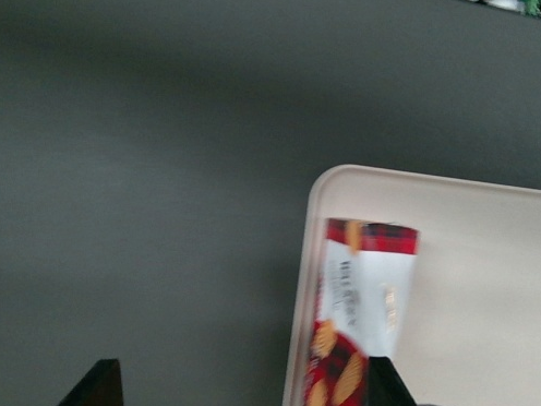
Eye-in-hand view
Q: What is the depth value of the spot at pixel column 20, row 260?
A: 0.363 m
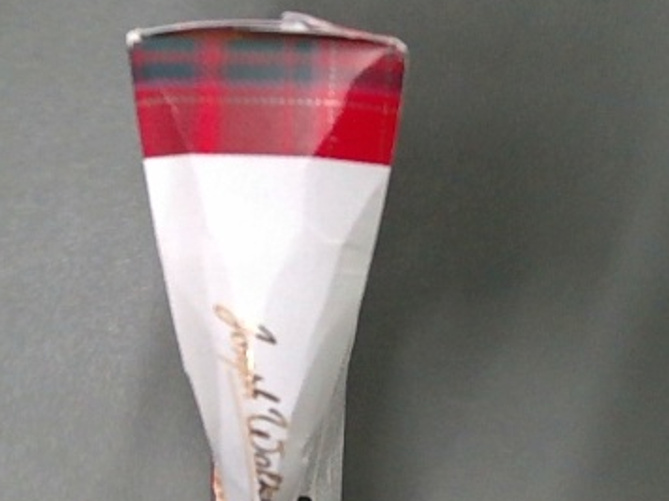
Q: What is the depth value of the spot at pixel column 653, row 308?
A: 0.235 m
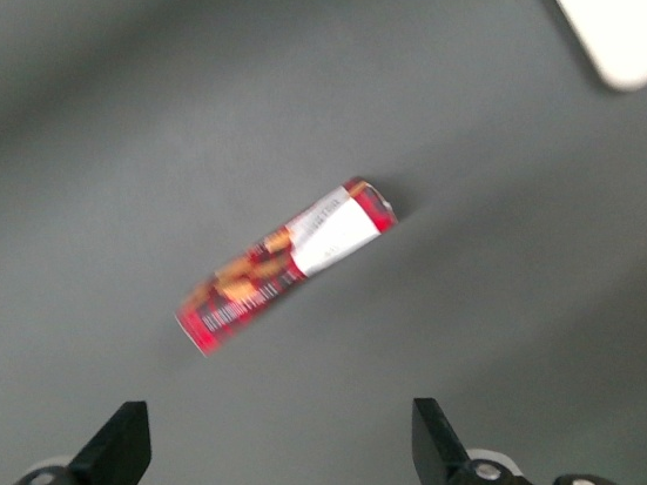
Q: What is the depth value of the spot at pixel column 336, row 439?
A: 0.526 m
